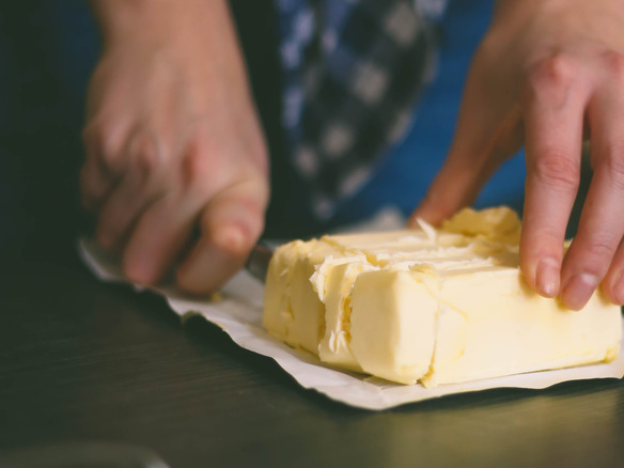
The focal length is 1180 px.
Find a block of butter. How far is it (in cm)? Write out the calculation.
Location: (431, 303)
Edges: (267, 287), (620, 323)
Apparent size = sqrt((620 - 267)^2 + (323 - 287)^2) = 355 px
True size ≈ 11.8 cm
Distance from the camera = focal length * true size / apparent size = 1180 * 11.8 / 355 = 39.2 cm
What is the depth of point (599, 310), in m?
0.410
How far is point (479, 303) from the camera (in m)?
0.384
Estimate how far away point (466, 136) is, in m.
0.489
